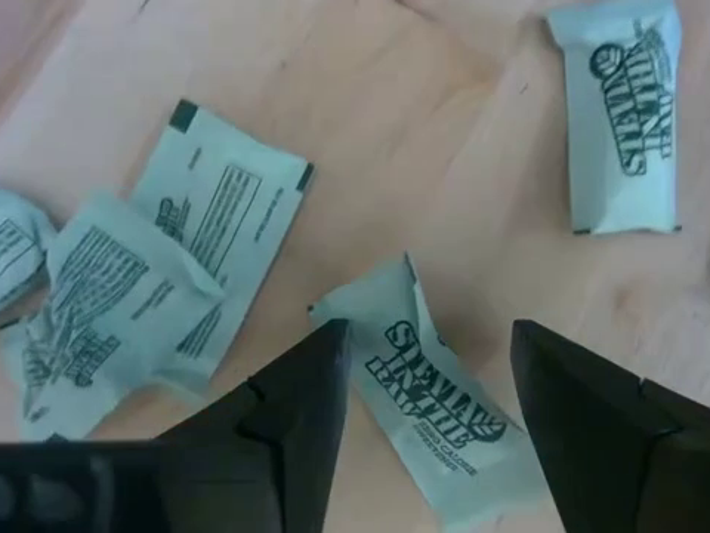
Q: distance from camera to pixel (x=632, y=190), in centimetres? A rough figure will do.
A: Its depth is about 10cm.
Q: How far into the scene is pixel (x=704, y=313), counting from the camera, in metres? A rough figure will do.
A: About 0.11m.
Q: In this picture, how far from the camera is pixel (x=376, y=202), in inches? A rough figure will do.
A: That's 4in.
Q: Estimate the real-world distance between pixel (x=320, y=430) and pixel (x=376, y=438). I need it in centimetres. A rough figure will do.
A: Estimated: 3cm.
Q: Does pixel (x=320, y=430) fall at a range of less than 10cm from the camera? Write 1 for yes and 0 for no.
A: 1
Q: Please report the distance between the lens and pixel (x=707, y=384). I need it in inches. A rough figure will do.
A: I'd say 4in.
